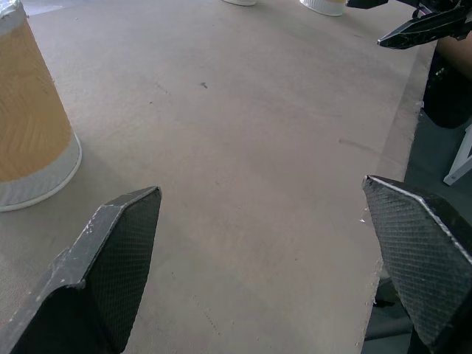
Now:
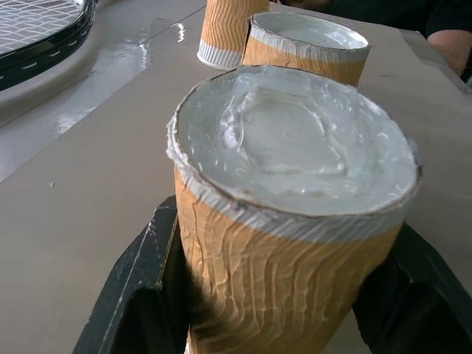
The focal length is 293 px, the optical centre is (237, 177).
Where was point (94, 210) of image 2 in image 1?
[92, 28]
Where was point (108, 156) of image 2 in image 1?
[112, 15]
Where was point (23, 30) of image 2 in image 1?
out of view
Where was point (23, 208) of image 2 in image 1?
[62, 19]
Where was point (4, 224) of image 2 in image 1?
[51, 22]
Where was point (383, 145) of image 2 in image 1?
out of view
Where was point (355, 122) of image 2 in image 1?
out of view
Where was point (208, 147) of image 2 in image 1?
out of view
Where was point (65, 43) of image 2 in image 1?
out of view
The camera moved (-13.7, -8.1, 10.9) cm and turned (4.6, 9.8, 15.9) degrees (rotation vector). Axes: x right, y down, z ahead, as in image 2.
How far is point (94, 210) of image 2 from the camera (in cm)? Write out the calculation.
In image 1: (92, 28)
Lens distortion: small
Without the rotation = (92, 28) rotated by (-4.6, -9.8, -15.9) degrees = (-7, 96)
Parallax in y = 96 − 210 = -114 px
Pixels from centre = 96 − 177 = -81 px
Depth = (focal length × move down − pixels from centre × move ahead) ÷ parallax = (293 × (-8.1) − (-81) × 10.9) ÷ (-114) = (-2373.3 − (-882.9)) ÷ (-114) = -1490.4 ÷ (-114) = 13.1 cm
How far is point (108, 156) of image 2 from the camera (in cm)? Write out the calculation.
In image 1: (112, 15)
Lens distortion: small
Without the rotation = (112, 15) rotated by (-4.6, -9.8, -15.9) degrees = (13, 79)
Parallax in x = 13 − 108 = -95 px
Pixels from centre = 13 − 237 = -224 px
Depth = (focal length × move right − pixels from centre × move ahead) ÷ parallax = (293 × (-13.7) − (-224) × 10.9) ÷ (-95) = (-4014.1 − (-2441.6)) ÷ (-95) = -1572.5 ÷ (-95) = 16.6 cm
